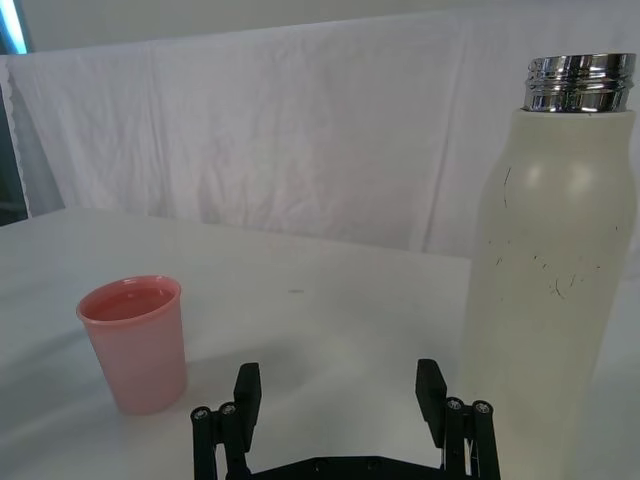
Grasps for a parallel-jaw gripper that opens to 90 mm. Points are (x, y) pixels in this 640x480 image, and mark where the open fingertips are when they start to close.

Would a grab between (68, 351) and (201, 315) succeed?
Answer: Yes

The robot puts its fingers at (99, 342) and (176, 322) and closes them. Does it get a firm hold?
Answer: No

